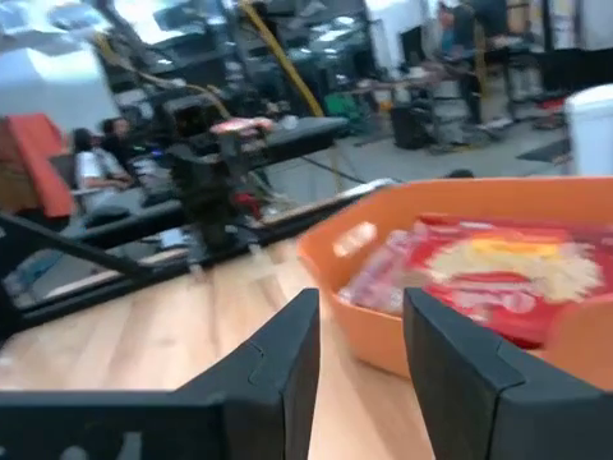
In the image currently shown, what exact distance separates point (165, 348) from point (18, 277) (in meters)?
0.387

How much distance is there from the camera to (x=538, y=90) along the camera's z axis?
3.970 metres

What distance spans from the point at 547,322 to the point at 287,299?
34.7 centimetres

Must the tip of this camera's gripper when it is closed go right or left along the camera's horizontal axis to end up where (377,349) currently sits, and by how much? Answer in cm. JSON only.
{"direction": "right", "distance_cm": 4.2}

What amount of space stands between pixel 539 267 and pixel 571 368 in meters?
0.082

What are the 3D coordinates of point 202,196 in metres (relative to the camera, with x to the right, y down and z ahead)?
(-0.175, -0.057, 0.712)

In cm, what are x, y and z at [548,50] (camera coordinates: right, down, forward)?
(230.6, -170.7, 379.6)

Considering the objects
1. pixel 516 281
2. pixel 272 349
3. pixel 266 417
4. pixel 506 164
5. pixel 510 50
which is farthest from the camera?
pixel 510 50

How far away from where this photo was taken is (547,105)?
3.911m

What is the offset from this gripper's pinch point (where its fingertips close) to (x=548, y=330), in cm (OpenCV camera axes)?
(12.9, 4.1, 13.1)

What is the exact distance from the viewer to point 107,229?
97.3 cm

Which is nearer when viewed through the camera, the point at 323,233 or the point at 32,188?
the point at 323,233

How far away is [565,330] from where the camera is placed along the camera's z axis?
0.202 meters

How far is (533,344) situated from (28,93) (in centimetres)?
521.3

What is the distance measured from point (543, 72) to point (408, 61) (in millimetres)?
1487

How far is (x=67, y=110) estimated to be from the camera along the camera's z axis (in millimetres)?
4433

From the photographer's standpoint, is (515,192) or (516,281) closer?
(516,281)

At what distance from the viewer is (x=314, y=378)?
91 mm

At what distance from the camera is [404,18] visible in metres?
4.660

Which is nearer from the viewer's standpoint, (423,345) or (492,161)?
(423,345)

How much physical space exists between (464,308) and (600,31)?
4.712 m

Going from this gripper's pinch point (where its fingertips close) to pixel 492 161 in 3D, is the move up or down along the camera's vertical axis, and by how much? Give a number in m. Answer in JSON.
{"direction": "up", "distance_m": 0.608}

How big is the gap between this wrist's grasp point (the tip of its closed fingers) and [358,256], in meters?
0.322

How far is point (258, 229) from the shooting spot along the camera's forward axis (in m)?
0.789

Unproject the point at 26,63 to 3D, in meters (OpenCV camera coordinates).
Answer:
(-2.791, -1.662, 4.256)

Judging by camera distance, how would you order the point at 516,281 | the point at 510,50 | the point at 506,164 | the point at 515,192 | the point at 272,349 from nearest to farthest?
the point at 272,349 < the point at 516,281 < the point at 515,192 < the point at 506,164 < the point at 510,50

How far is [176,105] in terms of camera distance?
611 mm
